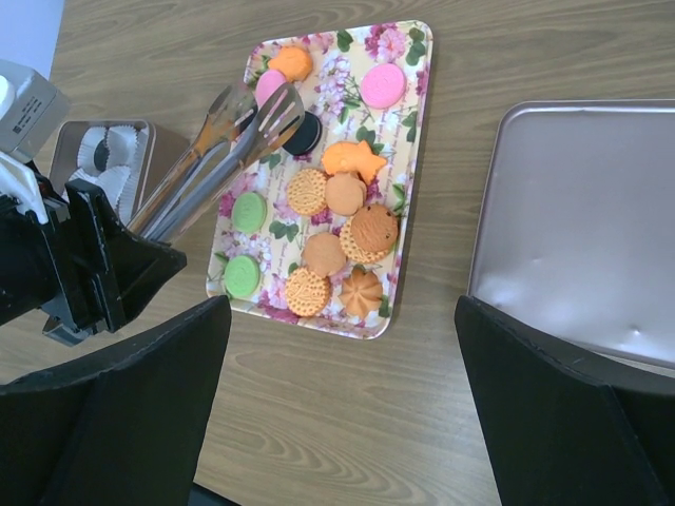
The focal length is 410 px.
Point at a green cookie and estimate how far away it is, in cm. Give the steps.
Pixel: (249, 211)
Opposite edges: (249, 192), (249, 233)
Size in pixels = 233 − 192 = 41 px
Actual size ≈ 4.4 cm
Distance from the camera = focal length × actual size / size in pixels = 410 × 4.4 / 41 = 44.0 cm
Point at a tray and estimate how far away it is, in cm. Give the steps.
Pixel: (343, 55)
Opposite edges: (294, 323), (346, 30)
Size in pixels = √((346 − 294)² + (323 − 30)²) = 298 px
Actual size ≈ 29.5 cm
Distance from the camera = focal length × actual size / size in pixels = 410 × 29.5 / 298 = 40.6 cm
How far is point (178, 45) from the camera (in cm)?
53.9
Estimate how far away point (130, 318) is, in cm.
28.3
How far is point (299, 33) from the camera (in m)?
0.45
